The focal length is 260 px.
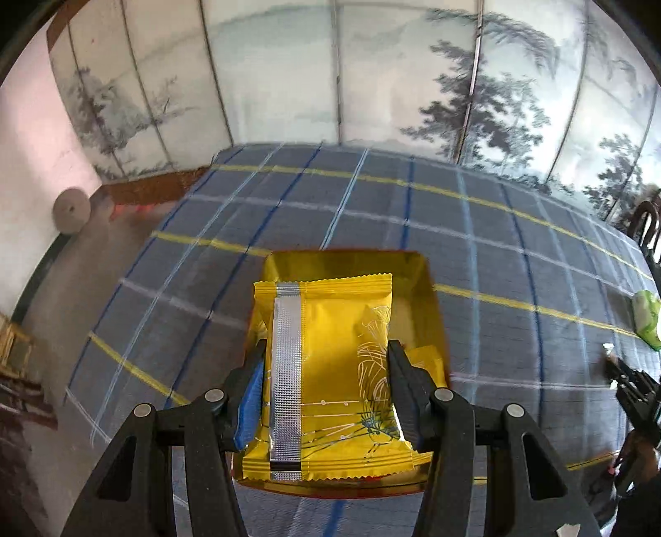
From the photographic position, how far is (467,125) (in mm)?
742

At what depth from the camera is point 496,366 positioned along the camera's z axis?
0.225m

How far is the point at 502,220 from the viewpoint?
1.221 feet

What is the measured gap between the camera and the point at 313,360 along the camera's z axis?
0.100 metres

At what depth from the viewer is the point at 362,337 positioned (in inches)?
4.17

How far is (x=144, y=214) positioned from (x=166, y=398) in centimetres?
186.9

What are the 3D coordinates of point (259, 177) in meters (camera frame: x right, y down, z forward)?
(-0.139, -0.179, 0.468)

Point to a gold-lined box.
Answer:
[347,264]

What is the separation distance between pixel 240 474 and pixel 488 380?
0.833 ft

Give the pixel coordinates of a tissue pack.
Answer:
[647, 318]

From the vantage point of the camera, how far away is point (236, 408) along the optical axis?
68mm

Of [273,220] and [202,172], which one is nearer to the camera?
[273,220]

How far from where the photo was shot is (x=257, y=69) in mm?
742

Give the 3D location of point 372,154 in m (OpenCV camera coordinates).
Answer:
(0.090, -0.247, 0.510)

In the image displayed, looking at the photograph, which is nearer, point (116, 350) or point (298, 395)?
point (298, 395)

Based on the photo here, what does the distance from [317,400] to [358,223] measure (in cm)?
30.6

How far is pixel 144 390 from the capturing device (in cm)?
21.8

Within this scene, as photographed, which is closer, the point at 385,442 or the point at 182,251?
the point at 385,442

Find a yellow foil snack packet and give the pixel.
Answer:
(331, 372)

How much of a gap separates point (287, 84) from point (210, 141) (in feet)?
1.584
